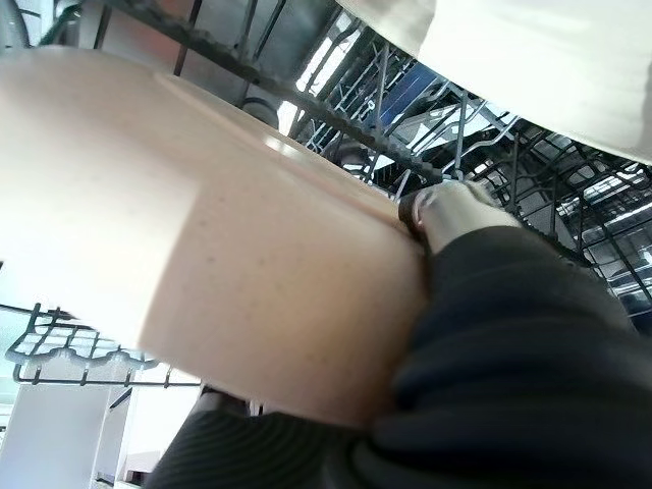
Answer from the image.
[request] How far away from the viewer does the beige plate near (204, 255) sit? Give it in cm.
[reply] 6.5 cm.
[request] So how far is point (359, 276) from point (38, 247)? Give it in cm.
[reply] Around 6.6 cm.
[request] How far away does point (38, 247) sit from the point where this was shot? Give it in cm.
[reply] 6.3 cm from the camera.
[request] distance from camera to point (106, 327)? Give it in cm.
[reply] It's roughly 6.4 cm from the lens.
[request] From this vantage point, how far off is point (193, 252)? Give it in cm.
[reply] I'd say 6.4 cm.
